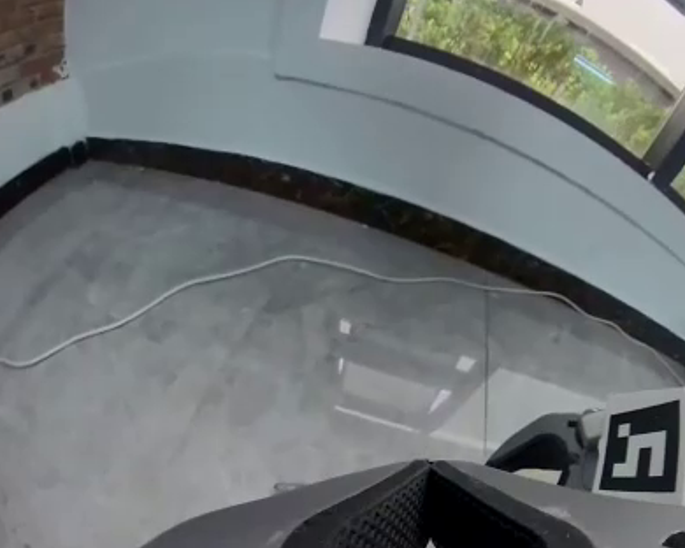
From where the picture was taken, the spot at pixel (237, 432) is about 30 centimetres away.
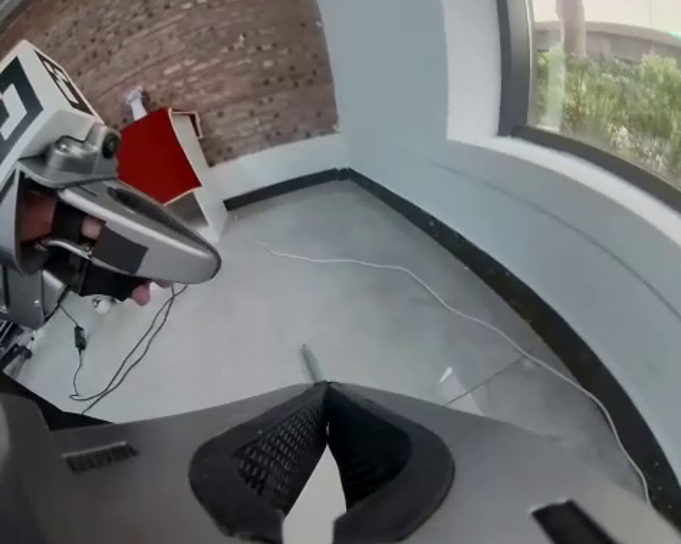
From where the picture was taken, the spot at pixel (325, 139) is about 142 centimetres away.
